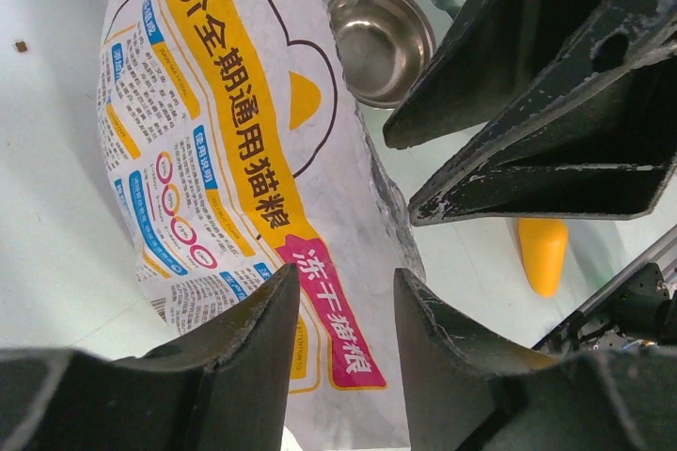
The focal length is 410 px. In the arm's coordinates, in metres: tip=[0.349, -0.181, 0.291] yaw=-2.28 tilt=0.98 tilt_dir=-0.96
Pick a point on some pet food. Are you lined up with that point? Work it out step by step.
Pet food: at (21, 45)
Where the gripper would land if lowered straight down: (317, 270)
Gap right in the image ≈ -0.196 m
Gap up in the image ≈ 0.186 m
Image right, in the arm's axes = (cos(yaw), sin(yaw)) = (cos(-2.28), sin(-2.28)) = (-0.651, -0.759)
Image up, in the arm's axes = (-sin(yaw), cos(yaw)) = (0.759, -0.651)
Move = gap right × image right + gap up × image up = -0.196 × (-0.651, -0.759) + 0.186 × (0.759, -0.651) = (0.269, 0.028) m
Target = tip + move = (0.349, -0.181) + (0.269, 0.028) = (0.618, -0.153) m
Distance to move = √(0.269² + 0.028²) = 0.270 m
Lined up (within 0.02 m)? 0.270 ≥ 0.02, so no
